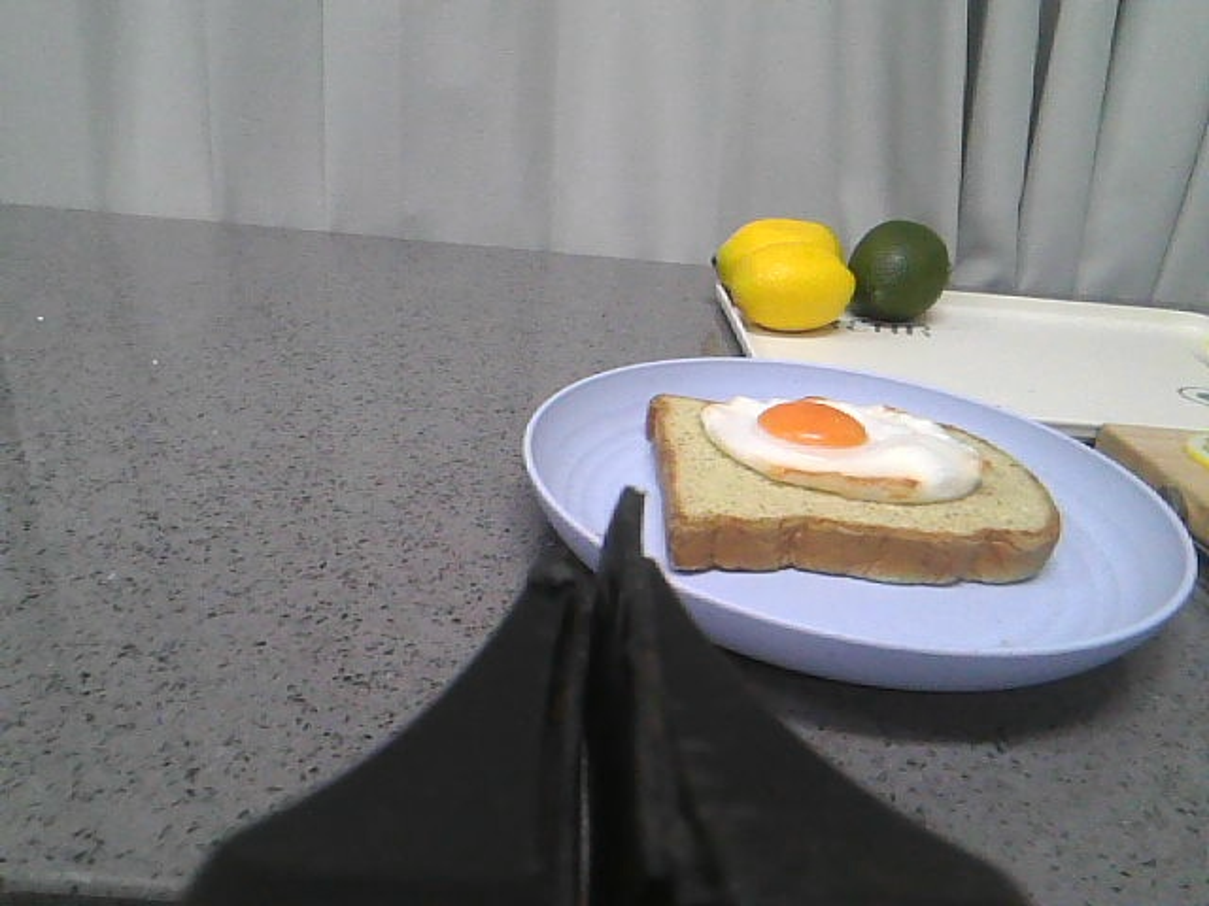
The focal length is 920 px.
Suppose the planner flips the frame vertically. Which side, right or left, holds the lemon seen at <786, 284>? Answer: right
To crop the bread seen at <732, 518> out of the photo while keeping the lemon seen at <786, 284>, which edge should you trim from: bottom or top? Answer: bottom
If the image were displayed upside down on a monitor, which of the lemon seen at <786, 284> or the bread seen at <732, 518> would a viewer see further up the screen? Answer: the bread
Which side of the lemon seen at <786, 284> would you tap to send it toward the middle of the picture, left or right? Answer: right
